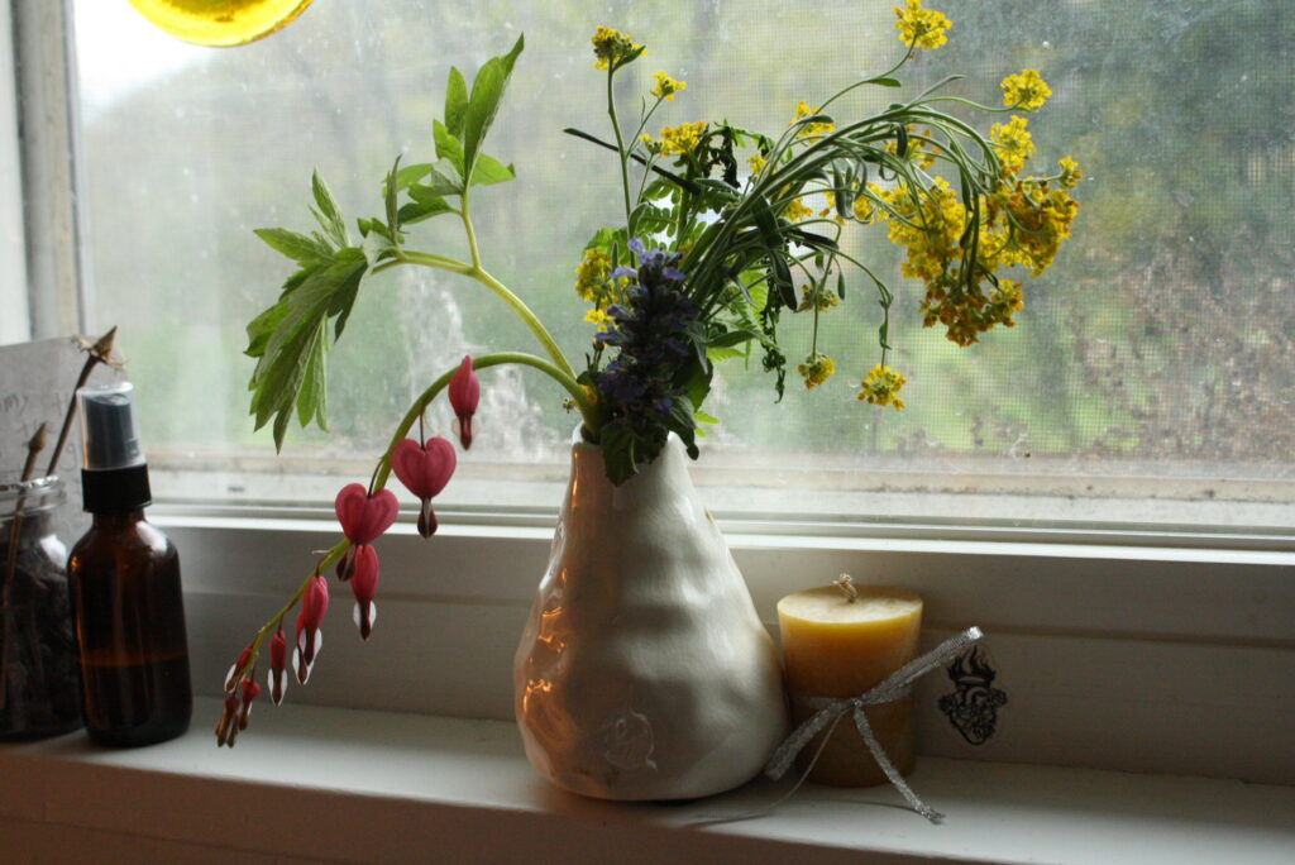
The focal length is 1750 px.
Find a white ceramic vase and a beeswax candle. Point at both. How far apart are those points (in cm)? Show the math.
White ceramic vase: pixel (645, 644), depth ≈ 52.9 cm
Beeswax candle: pixel (851, 668), depth ≈ 55.1 cm
Difference across the image ≈ 6.6 cm
Depth difference = 55.1 − 52.9 = 2.2 cm
Total distance = √(difference across the image² + depth difference²) = √(6.6² + 2.2²) = 7.0 cm
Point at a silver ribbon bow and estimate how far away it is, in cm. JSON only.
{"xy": [860, 716], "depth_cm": 55.3}
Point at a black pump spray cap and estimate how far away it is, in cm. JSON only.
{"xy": [111, 450], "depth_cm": 58.9}
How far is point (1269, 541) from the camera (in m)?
0.572
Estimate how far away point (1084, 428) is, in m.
0.589
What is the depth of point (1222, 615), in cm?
56.0
